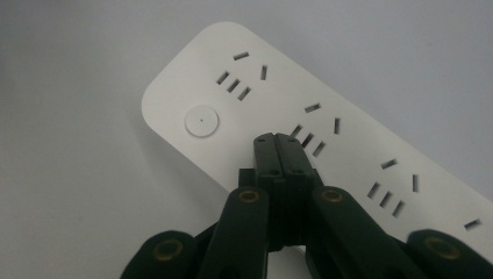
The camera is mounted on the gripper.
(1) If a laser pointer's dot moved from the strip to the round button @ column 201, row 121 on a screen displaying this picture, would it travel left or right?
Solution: Left.
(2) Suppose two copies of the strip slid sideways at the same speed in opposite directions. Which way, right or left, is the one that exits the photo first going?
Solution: Right.
